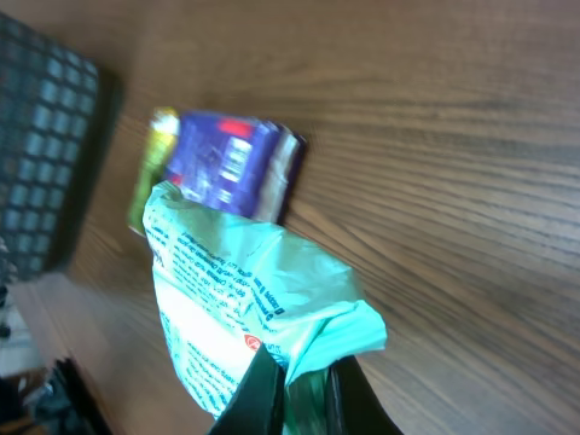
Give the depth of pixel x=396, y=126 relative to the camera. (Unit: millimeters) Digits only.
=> 295
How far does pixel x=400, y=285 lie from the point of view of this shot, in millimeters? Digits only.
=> 277
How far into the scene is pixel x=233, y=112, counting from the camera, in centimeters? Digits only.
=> 41.9
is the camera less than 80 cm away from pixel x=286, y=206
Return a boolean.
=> True
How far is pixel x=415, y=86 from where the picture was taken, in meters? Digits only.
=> 0.290
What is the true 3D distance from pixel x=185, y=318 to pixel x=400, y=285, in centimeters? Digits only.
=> 19.1
